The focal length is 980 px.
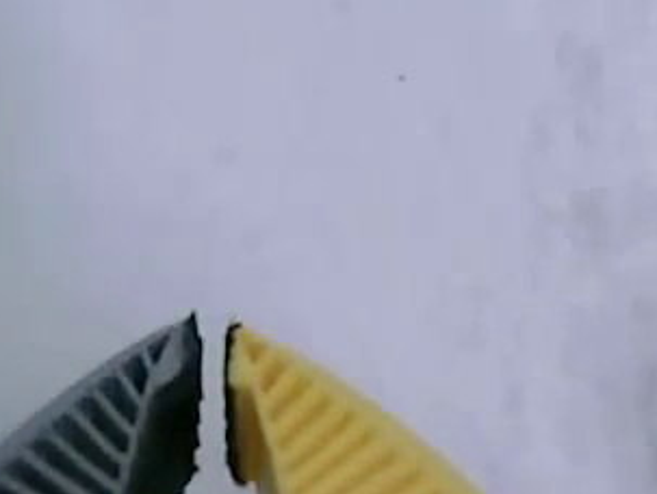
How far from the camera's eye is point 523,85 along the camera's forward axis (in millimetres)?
224

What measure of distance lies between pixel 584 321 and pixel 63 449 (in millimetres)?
157

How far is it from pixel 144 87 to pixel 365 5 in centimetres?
5.8

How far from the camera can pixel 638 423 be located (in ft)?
0.782

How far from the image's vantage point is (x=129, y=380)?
120 millimetres

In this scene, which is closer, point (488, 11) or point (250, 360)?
point (250, 360)

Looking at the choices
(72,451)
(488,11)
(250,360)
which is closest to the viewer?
(72,451)

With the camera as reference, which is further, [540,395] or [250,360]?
[540,395]

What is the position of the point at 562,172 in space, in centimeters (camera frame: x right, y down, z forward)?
(5.4, -1.7, 22.7)

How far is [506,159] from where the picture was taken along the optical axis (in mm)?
229

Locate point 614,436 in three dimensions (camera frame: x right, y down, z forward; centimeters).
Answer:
(6.8, 4.5, 24.0)

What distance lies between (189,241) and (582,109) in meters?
0.099

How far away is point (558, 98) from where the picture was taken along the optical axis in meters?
0.224

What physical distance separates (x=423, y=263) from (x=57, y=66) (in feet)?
0.338

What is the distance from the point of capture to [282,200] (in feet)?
0.785

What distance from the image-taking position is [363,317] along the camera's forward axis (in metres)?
0.243

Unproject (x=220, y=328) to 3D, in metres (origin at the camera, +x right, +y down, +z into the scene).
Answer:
(-0.028, 0.021, 0.250)

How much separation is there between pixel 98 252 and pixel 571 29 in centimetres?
12.8

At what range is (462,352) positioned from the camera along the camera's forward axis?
241 millimetres

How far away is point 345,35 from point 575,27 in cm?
5.2

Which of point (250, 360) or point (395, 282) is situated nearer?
point (250, 360)

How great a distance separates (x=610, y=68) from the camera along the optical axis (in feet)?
0.723

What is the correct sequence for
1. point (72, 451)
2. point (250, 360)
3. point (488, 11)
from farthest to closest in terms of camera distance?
point (488, 11)
point (250, 360)
point (72, 451)
